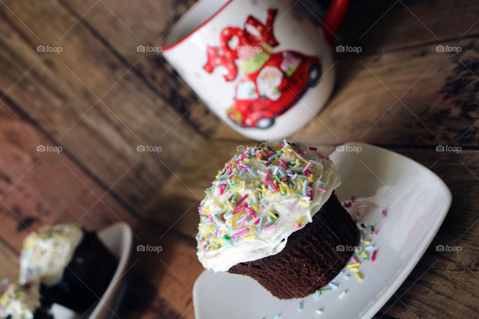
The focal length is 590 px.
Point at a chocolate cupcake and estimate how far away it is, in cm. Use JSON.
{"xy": [276, 219], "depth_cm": 23.8}
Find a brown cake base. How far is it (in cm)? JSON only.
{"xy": [307, 255], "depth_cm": 25.8}
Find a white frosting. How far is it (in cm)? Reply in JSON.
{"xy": [273, 204], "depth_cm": 24.1}
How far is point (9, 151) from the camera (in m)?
0.354
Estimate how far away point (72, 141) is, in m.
0.371
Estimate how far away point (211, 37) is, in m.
0.294
